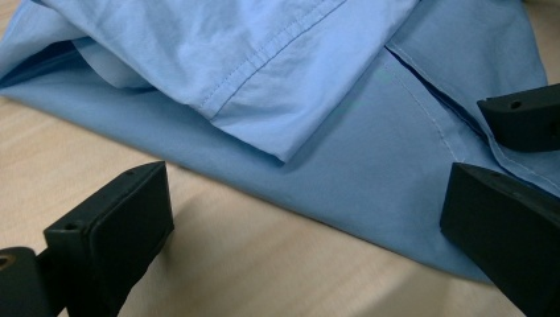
Question: Could you estimate how far the spot at pixel [519, 192] is from the camera in centimeters? Tell me briefly.
Answer: The spot at pixel [519, 192] sits 7 centimetres from the camera.

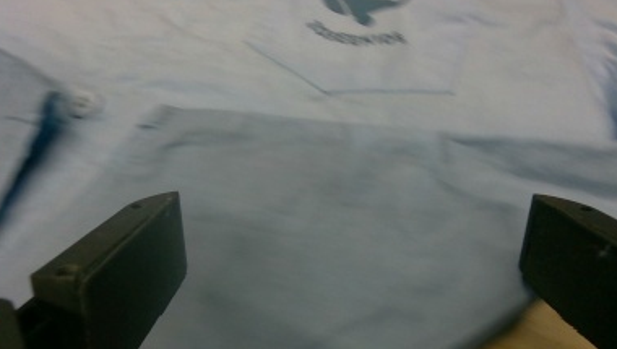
Question: Could you estimate how far the spot at pixel [12, 116] is from the camera in centimeters? Tell me briefly.
Answer: The spot at pixel [12, 116] sits 14 centimetres from the camera.

